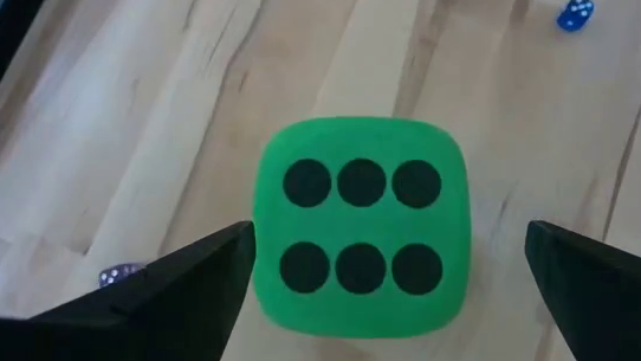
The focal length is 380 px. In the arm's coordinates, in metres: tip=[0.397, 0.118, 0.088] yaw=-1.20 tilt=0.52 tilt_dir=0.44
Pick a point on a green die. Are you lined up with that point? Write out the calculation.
Green die: pixel (361, 226)
Where the gripper would land: (390, 234)
Error right in the image ≈ -0.011 m
Error up in the image ≈ 0.003 m
Image right, in the arm's axes = (cos(yaw), sin(yaw)) = (cos(-1.20), sin(-1.20)) = (0.362, -0.932)
Image up, in the arm's axes = (-sin(yaw), cos(yaw)) = (0.932, 0.362)
Move = error right × image right + error up × image up = -0.011 × (0.362, -0.932) + 0.003 × (0.932, 0.362) = (-0.001, 0.011) m
Target = tip + move = (0.397, 0.118) + (-0.001, 0.011) = (0.396, 0.129) m
Distance to move = √((-0.001)² + 0.011²) = 0.011 m
Lined up (within 0.02 m)? 0.011 < 0.02, so yes
